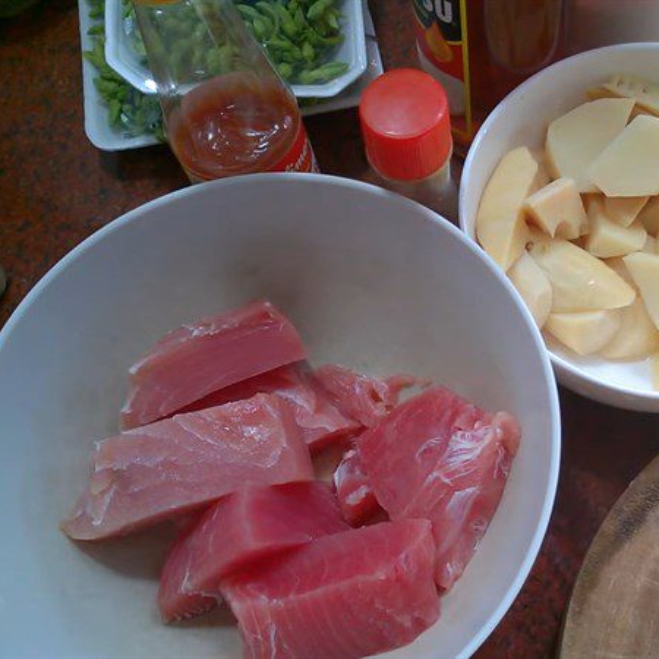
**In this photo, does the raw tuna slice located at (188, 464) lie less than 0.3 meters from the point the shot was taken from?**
No.

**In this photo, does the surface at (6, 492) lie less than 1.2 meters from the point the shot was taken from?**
Yes.

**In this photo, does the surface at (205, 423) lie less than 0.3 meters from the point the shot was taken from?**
No.

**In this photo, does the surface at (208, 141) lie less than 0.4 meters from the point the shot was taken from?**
No.

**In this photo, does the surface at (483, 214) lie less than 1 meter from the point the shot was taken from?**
Yes.

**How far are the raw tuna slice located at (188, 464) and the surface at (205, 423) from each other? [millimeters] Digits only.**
19

